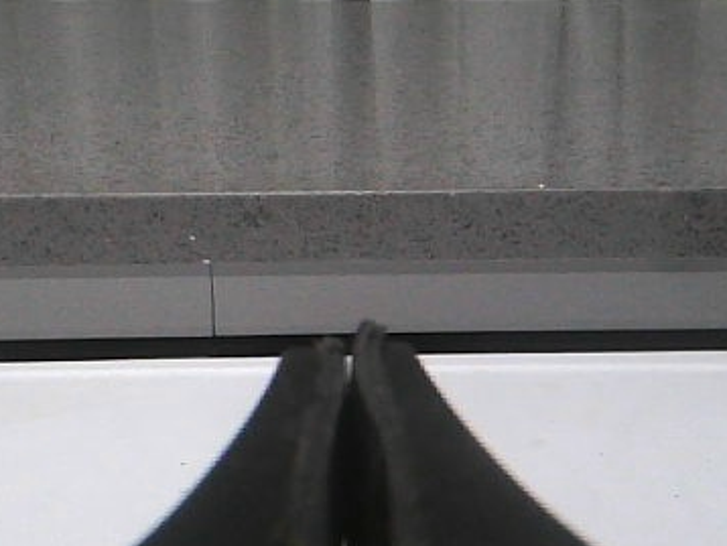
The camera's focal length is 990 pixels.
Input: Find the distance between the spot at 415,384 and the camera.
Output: About 11.0 centimeters from the camera.
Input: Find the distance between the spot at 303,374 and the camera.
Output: About 11.2 centimeters from the camera.
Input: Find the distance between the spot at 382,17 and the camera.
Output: About 100.2 centimeters from the camera.
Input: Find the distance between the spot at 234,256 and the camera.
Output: About 52.2 centimeters from the camera.
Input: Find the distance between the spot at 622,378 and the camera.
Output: About 53.2 centimeters from the camera.
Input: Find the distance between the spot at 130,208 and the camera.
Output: About 50.9 centimeters from the camera.
